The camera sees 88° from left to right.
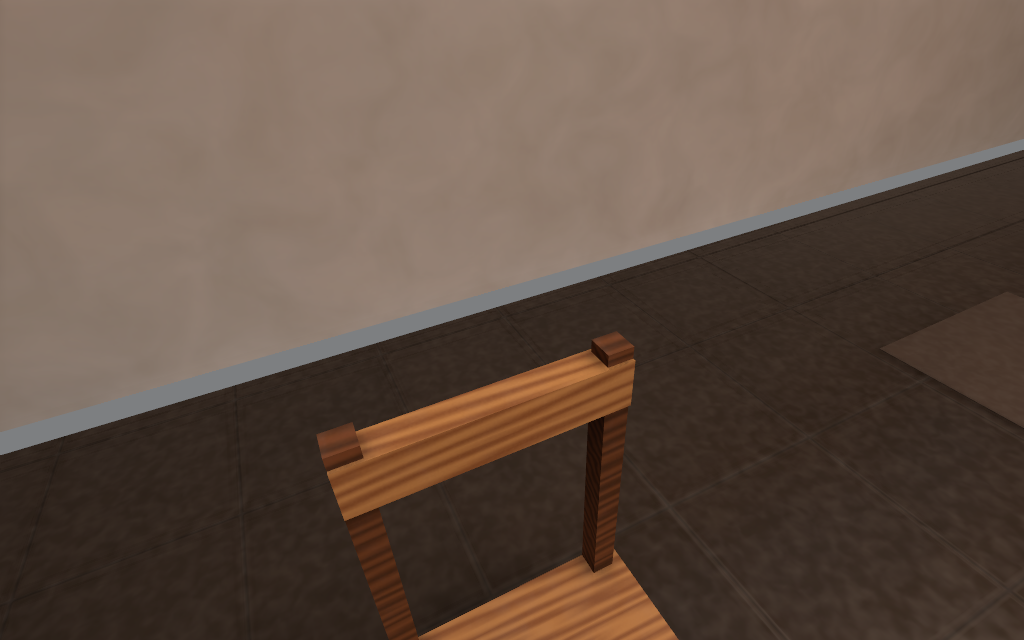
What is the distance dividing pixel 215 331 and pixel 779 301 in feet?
8.349

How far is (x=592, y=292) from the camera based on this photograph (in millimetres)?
2672

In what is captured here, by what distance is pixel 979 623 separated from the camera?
1.298 meters

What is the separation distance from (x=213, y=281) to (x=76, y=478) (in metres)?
0.820

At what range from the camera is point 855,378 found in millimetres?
2050

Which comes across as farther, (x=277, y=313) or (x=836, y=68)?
(x=836, y=68)

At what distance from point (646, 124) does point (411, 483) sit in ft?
8.076

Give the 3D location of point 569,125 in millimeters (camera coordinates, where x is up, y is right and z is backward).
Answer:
(906, 268, -2454)

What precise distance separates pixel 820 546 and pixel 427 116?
6.626 ft

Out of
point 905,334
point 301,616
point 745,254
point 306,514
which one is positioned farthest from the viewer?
point 745,254

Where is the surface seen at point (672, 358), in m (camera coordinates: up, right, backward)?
(-0.161, 0.672, -2.205)

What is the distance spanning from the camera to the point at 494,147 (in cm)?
234.5

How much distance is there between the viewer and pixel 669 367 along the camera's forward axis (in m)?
2.158

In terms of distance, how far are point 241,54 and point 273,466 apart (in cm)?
140.9

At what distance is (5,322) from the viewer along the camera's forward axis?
1865 millimetres

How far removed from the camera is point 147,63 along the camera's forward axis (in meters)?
1.687

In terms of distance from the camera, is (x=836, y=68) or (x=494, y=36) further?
(x=836, y=68)

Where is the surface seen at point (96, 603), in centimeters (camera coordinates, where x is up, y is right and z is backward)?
(-78.1, -114.4, -145.0)

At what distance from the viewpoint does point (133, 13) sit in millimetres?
1615

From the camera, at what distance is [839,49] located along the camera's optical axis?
2957mm

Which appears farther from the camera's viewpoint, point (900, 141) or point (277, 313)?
point (900, 141)

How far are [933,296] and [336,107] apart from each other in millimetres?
2790

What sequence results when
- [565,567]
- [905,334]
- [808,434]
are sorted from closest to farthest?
[565,567]
[808,434]
[905,334]
